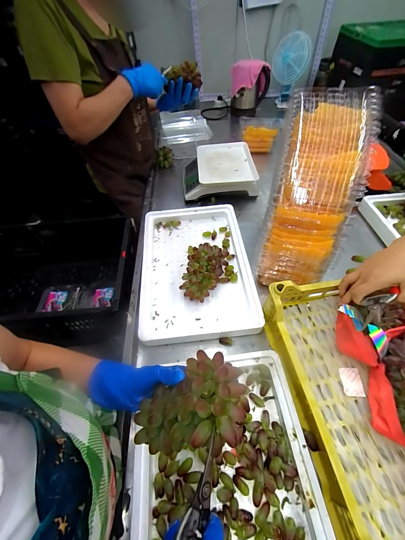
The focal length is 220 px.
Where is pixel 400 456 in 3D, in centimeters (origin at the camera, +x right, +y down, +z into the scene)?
(33.3, 31.4, 37.7)

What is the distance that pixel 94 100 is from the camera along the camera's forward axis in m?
0.660

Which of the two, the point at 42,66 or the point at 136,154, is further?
the point at 136,154

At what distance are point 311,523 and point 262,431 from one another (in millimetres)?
128

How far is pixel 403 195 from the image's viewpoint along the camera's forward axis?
762mm

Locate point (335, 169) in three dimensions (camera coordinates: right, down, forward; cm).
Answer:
(27.2, -20.4, 45.6)

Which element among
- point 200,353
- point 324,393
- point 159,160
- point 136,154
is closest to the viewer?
point 200,353

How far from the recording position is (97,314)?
699mm

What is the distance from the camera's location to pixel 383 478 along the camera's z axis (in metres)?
0.362

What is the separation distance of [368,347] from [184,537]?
0.413m

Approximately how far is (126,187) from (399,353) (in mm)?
932

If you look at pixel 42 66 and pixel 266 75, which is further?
pixel 266 75

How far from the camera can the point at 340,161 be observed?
1.490 ft

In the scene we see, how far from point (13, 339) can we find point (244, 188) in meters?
0.775

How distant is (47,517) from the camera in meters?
0.158

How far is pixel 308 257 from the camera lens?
519mm

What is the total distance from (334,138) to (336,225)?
17.9 centimetres

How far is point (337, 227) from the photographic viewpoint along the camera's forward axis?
1.570 feet

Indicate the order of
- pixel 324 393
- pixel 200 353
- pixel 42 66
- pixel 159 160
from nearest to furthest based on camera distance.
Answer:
1. pixel 200 353
2. pixel 324 393
3. pixel 42 66
4. pixel 159 160

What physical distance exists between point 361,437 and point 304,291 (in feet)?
0.907

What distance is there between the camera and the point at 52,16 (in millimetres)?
557

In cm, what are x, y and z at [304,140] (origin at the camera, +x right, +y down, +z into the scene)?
(21.6, -27.4, 47.5)

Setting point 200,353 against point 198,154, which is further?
point 198,154
